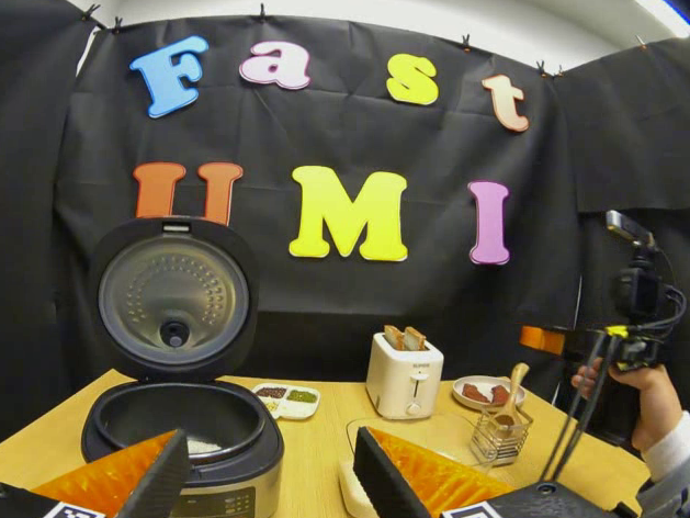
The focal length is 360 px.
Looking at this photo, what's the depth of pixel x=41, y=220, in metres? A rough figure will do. 0.68 m
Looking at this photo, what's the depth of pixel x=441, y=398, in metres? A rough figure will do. 0.72 m
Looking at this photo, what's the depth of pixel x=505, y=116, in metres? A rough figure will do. 1.01 m
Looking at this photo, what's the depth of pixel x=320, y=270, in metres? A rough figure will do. 0.91 m
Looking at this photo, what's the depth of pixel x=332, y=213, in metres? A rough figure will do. 0.92 m
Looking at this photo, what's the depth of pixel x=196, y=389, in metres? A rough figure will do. 0.38 m
